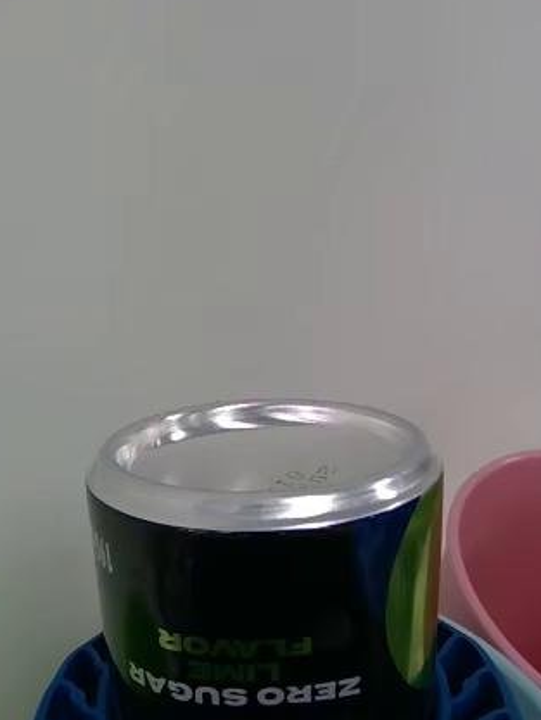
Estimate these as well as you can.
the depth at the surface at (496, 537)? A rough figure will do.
The camera is 14 inches from the surface at (496, 537).

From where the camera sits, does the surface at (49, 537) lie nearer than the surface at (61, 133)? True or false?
False

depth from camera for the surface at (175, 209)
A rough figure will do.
10 inches.

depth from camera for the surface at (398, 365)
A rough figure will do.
Its depth is about 15 inches.

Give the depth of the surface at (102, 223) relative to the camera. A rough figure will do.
That's 10 inches.

